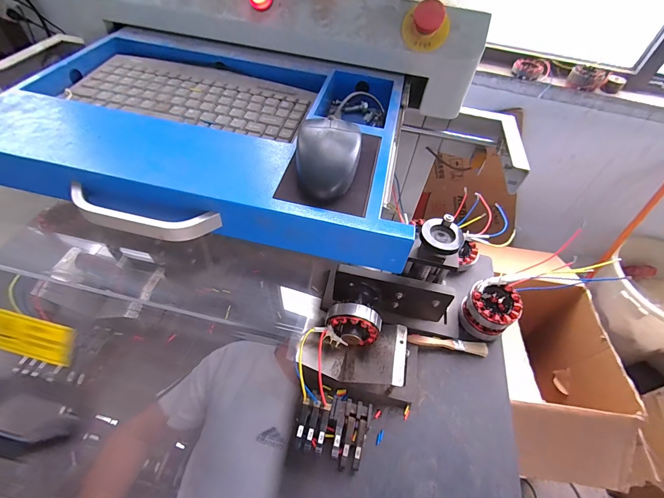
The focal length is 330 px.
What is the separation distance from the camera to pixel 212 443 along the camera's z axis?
0.507 metres

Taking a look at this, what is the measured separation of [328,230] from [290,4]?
35.3 centimetres

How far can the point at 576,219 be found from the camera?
1.313 m

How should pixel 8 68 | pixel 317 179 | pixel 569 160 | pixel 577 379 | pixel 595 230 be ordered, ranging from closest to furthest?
pixel 317 179 → pixel 8 68 → pixel 577 379 → pixel 569 160 → pixel 595 230

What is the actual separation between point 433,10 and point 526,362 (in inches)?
38.21

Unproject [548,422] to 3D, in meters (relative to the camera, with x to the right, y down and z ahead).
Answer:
(0.554, 0.443, 0.845)

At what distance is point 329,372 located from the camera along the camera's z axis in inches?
20.72

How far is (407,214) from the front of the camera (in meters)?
0.677

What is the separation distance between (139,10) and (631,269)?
1.781 meters

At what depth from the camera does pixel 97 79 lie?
0.421 m

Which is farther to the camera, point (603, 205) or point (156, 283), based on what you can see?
point (603, 205)

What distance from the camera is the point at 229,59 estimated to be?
452mm

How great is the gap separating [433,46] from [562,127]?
94.9cm

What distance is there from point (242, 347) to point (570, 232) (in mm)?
1362

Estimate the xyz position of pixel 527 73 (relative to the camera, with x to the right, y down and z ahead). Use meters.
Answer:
(0.610, -0.550, 1.035)

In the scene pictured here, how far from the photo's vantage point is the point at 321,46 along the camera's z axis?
44.4 cm

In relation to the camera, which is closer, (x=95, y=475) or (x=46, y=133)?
(x=46, y=133)

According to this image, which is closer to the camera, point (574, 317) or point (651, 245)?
point (574, 317)

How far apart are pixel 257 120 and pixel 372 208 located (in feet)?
0.662

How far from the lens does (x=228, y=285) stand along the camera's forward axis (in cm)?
64.0

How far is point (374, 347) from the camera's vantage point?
0.545 metres

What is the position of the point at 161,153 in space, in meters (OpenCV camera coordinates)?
(-0.159, -0.089, 0.308)

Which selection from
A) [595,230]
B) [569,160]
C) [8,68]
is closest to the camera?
[8,68]
